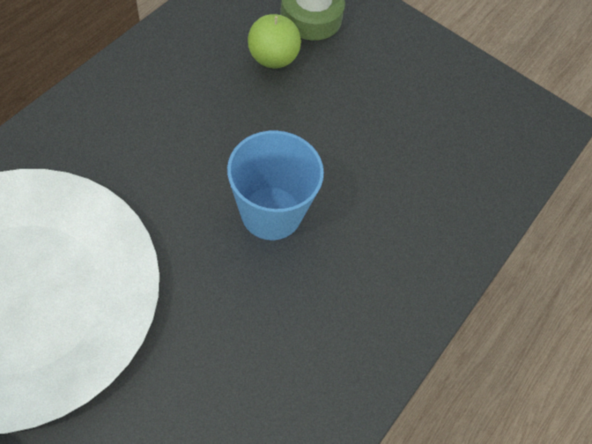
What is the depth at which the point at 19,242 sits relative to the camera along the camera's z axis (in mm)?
670

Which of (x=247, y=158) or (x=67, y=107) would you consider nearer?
(x=247, y=158)

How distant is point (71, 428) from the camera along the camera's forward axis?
59.5 cm

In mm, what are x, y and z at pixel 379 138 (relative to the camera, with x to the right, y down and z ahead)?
(96, -96, 771)

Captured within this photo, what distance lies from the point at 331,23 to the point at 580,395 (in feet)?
2.934

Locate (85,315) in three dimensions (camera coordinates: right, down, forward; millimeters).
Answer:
(-198, 88, 640)

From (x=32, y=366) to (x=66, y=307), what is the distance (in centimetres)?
6.1

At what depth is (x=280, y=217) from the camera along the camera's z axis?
63.3 cm

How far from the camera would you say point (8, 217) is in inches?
26.73

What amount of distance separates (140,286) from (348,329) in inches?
8.04

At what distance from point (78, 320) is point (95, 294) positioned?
0.029 metres

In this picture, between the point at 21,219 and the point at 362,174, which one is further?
the point at 362,174

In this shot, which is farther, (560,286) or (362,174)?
(560,286)

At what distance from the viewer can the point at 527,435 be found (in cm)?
123.4

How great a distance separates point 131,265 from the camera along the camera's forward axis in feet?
2.157

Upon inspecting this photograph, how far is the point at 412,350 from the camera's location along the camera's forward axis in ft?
2.145

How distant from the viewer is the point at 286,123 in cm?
77.1
